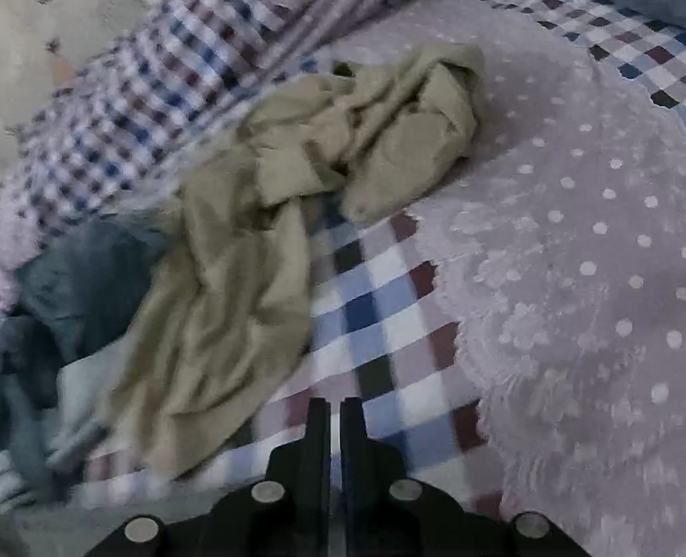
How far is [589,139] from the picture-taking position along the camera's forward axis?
0.813 ft

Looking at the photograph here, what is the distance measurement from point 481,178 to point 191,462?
0.279m

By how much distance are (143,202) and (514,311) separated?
0.570 meters

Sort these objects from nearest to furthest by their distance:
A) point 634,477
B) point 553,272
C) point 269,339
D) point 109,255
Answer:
point 634,477 < point 553,272 < point 269,339 < point 109,255

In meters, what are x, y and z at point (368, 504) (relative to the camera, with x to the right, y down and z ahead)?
(0.005, 0.045, 0.072)

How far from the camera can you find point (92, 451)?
30.5 cm

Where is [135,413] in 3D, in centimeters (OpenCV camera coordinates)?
(-16.5, 10.5, 28.2)

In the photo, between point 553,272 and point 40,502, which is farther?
point 40,502

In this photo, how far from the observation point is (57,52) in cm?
84.3

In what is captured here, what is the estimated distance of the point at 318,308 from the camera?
28.2 cm

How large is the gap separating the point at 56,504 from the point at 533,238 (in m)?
0.457

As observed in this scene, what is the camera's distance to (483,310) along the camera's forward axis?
0.219 m

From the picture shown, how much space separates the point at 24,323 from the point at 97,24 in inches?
37.64

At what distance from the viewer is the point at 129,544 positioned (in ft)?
0.181

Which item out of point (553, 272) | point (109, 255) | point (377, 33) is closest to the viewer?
point (553, 272)

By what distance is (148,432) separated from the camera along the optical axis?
0.273m

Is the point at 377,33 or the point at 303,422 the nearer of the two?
the point at 303,422

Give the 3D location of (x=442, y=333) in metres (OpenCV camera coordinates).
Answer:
(0.056, 0.031, 0.225)

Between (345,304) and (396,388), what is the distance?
7.4 centimetres

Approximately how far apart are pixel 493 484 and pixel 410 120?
0.737ft

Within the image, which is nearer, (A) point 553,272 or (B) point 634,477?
(B) point 634,477

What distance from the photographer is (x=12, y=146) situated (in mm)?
995

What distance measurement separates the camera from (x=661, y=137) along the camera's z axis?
0.220 m
